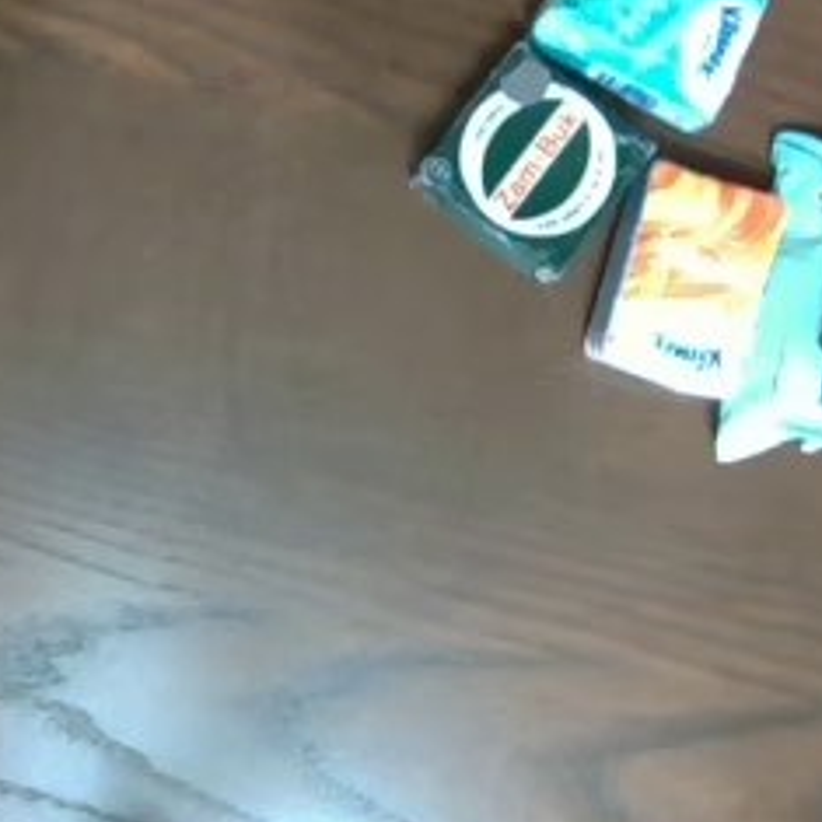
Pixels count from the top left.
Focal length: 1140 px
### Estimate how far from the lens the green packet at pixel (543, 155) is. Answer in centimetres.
about 40.1 cm

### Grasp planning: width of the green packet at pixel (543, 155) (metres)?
about 0.062 m

